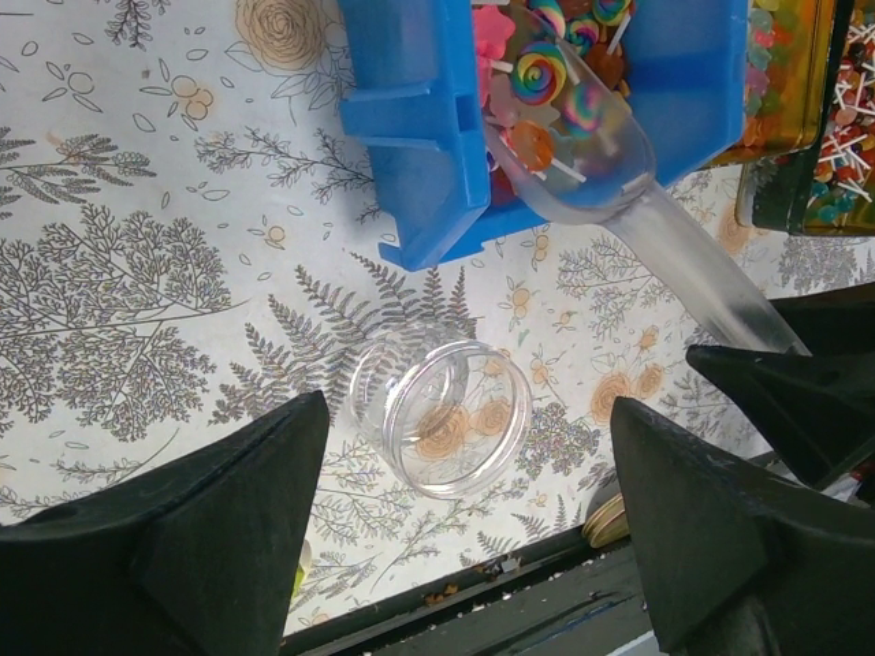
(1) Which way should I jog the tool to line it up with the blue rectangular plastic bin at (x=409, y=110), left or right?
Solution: Left.
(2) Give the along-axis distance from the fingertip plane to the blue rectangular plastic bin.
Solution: Still 11.8 centimeters.
